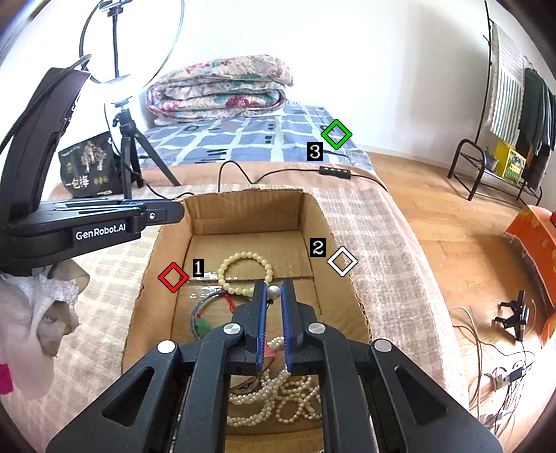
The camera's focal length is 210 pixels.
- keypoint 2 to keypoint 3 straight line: 72 cm
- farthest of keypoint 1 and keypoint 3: keypoint 3
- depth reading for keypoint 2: 18 cm
